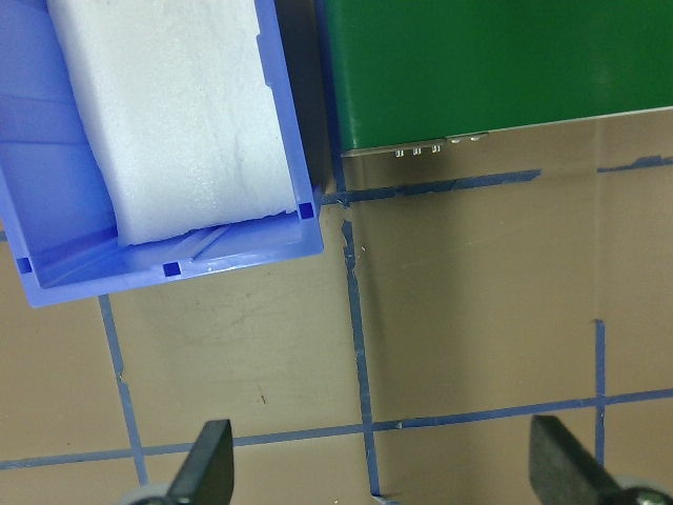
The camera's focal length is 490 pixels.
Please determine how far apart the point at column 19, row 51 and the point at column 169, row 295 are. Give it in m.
That's roughly 0.233 meters.
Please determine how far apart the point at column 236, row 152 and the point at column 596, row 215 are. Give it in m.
That's roughly 0.338 meters.
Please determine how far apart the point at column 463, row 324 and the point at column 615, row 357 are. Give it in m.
That's roughly 0.161 meters.
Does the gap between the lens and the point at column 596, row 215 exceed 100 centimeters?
no
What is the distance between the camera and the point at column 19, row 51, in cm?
Close to 34.7 centimeters.
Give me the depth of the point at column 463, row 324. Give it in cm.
It's 48.2 centimeters away.
